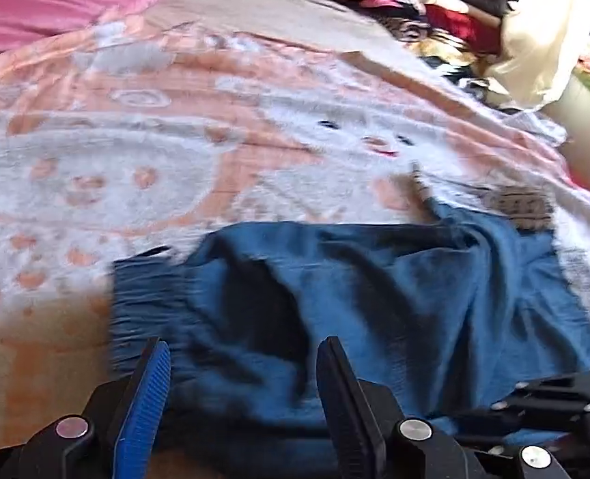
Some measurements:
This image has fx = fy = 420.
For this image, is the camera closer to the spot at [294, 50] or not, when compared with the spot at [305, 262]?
No
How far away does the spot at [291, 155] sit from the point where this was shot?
428 millimeters
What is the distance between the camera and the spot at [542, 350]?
319 millimeters
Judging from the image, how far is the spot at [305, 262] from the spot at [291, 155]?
185 millimeters
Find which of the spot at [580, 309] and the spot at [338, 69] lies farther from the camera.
The spot at [338, 69]
